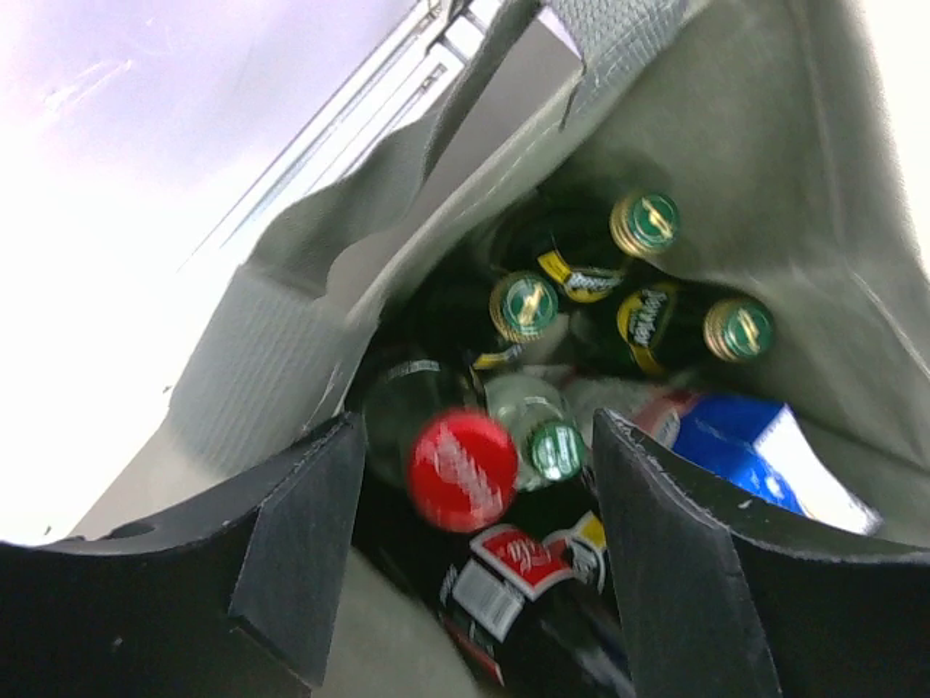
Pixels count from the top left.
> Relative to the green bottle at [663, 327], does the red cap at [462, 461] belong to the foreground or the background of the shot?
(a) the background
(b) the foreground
b
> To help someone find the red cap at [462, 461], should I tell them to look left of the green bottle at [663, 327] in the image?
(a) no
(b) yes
b
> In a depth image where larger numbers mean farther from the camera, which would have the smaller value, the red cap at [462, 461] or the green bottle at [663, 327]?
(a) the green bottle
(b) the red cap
b
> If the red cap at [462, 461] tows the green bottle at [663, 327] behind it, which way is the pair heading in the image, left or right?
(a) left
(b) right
a
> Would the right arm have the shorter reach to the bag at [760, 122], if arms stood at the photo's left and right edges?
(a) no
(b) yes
b
